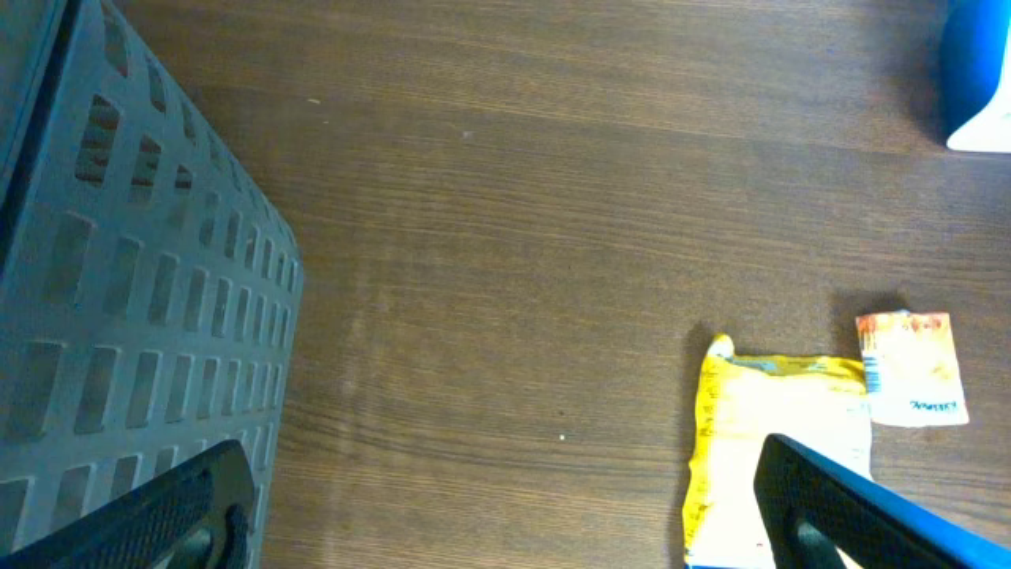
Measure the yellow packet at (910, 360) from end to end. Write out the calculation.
Physical size ≈ 7.6 cm
Opposite edges: (902, 312), (921, 426)
Size in pixels = √((921 − 902)² + (426 − 312)²) = 116 px
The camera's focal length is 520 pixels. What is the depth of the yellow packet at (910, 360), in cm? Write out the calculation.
Depth = focal length × physical size ÷ size in pixels = 520 × 7.6 ÷ 116 = 34.1 cm
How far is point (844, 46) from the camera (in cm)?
42.6
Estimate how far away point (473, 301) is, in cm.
38.2
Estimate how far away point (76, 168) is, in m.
0.152
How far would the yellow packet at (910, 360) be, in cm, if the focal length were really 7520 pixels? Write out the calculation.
Depth = focal length × physical size ÷ size in pixels = 7520 × 7.6 ÷ 116 = 492.7 cm
